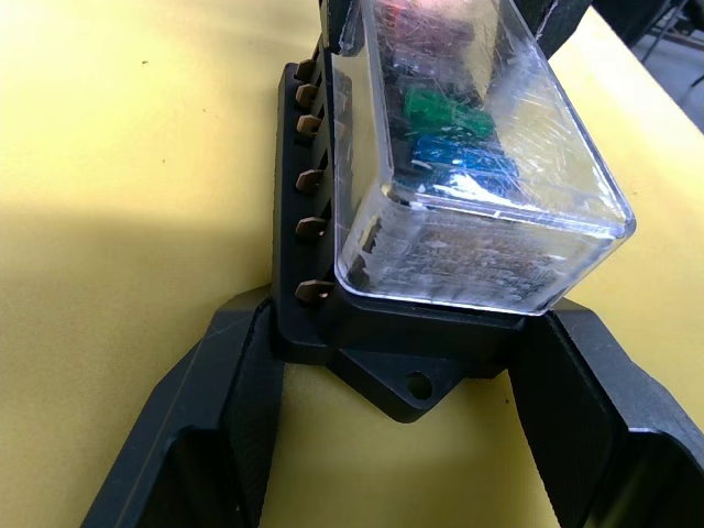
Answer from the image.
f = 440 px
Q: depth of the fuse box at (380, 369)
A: about 7.7 centimetres
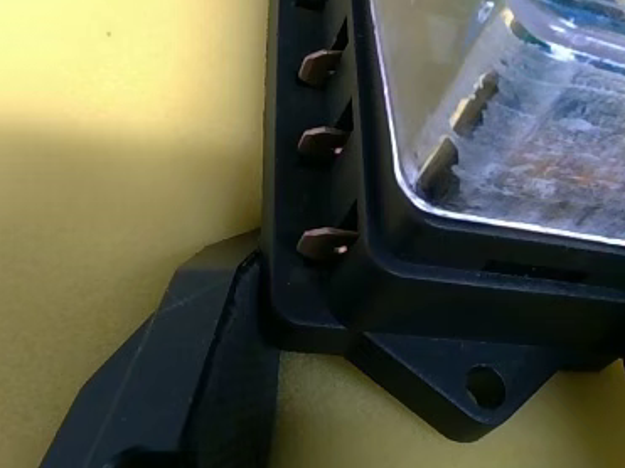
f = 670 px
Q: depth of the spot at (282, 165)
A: about 8.7 centimetres
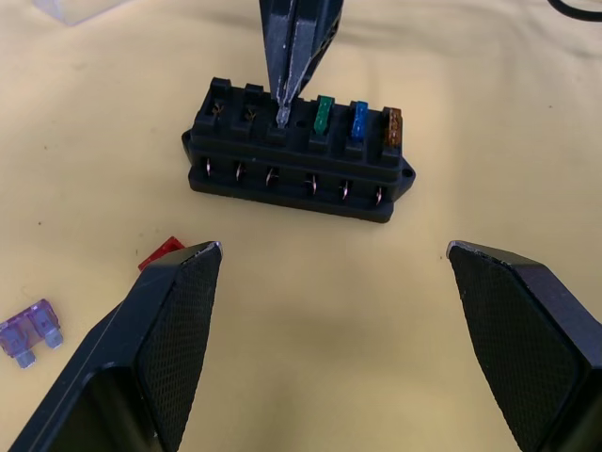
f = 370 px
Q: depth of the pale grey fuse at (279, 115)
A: about 16.0 centimetres
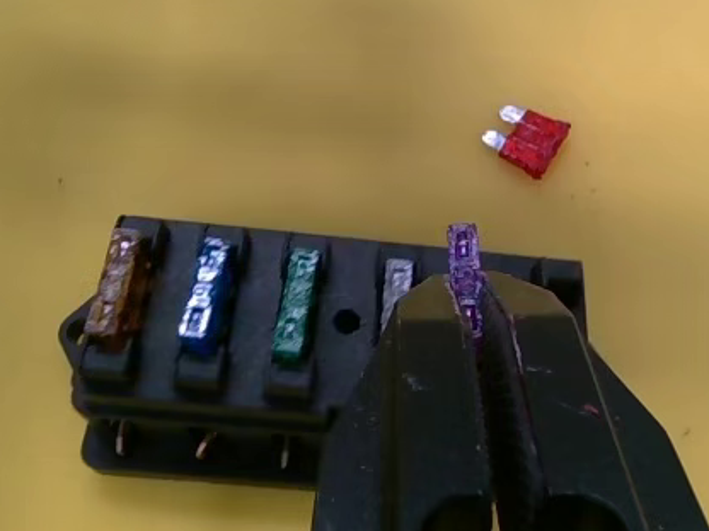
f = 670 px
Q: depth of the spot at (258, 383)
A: about 11.5 centimetres
